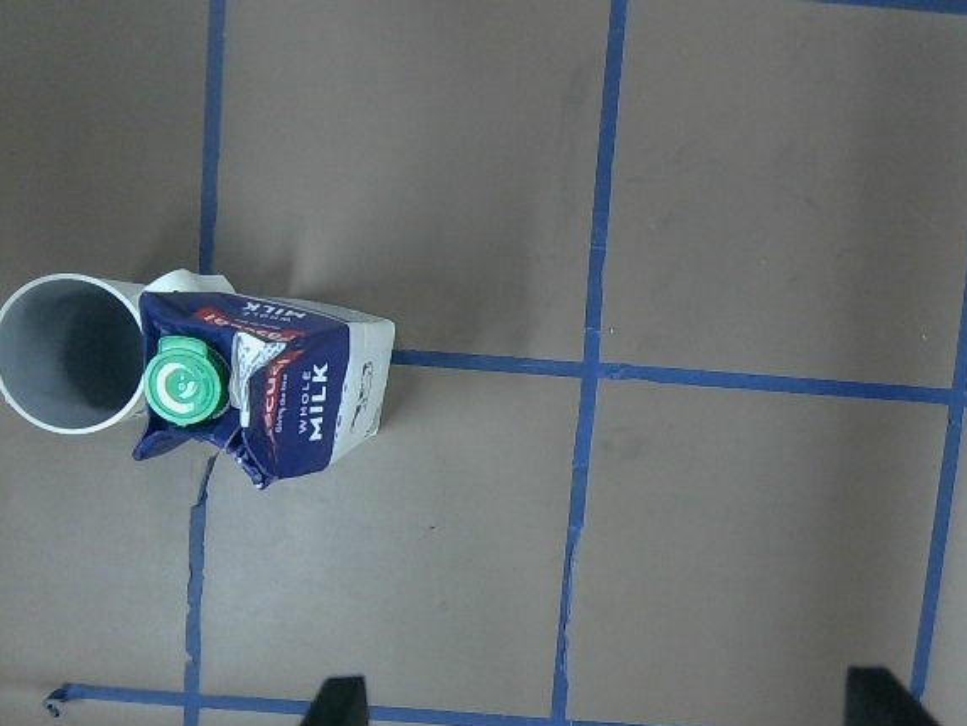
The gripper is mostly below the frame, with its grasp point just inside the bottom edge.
1. Compute the lateral displacement of the green cap at (x=186, y=379) from the center of the fingertips.
[1] right 0.15 m
[2] left 0.15 m
2
2. Distance the end effector must still advance to come level with the green cap at (x=186, y=379)?
[1] 0.15 m
[2] 0.30 m
1
3. Should the arm shift up or down, in the image from its camera, to be aimed at the green cap at (x=186, y=379)?
[1] up
[2] down
1
